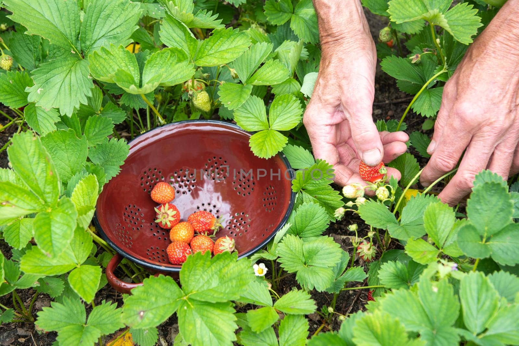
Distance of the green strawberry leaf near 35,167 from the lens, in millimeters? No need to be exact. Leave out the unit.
484
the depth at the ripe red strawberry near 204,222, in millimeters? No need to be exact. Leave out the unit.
646
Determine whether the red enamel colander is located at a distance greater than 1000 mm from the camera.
no
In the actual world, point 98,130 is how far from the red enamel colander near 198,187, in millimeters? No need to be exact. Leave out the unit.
135
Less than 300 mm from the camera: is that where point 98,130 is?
no
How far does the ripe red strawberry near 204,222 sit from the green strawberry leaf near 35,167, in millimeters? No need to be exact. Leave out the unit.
209
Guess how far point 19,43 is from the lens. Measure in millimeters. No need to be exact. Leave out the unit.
649
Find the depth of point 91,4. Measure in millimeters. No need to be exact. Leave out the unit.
587
